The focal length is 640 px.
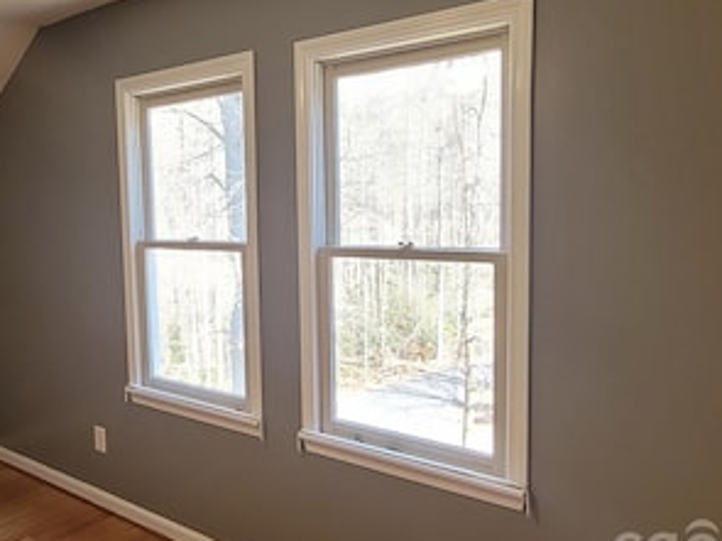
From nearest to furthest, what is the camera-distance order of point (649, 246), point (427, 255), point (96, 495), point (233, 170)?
1. point (649, 246)
2. point (427, 255)
3. point (233, 170)
4. point (96, 495)

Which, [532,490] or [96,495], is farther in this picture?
[96,495]

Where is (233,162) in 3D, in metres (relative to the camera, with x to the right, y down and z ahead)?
(-0.51, -0.42, 2.45)

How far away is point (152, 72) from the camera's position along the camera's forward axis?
2.49 meters

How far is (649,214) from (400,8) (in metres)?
0.91

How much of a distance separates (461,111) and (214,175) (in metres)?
1.06

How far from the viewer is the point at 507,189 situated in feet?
6.15

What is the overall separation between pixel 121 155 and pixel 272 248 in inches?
35.9

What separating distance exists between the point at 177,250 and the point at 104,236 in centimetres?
42

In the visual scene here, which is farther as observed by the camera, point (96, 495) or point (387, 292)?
point (96, 495)

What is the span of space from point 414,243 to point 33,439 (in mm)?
2504

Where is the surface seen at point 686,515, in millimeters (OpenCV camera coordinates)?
(780, 603, 1723)

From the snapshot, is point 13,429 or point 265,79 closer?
point 265,79

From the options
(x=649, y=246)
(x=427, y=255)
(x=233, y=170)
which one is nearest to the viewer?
(x=649, y=246)

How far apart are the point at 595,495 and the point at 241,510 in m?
1.32

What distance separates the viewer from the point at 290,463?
2.33 meters

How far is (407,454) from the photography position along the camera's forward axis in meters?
2.13

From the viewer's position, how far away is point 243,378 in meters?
2.52

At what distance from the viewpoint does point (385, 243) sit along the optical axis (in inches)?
83.6

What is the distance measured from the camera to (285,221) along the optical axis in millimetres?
2234

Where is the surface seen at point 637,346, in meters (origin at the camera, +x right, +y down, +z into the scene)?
(0.67, 0.19, 1.73)

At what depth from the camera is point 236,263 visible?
98.1 inches

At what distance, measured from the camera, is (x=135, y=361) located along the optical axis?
2727 mm
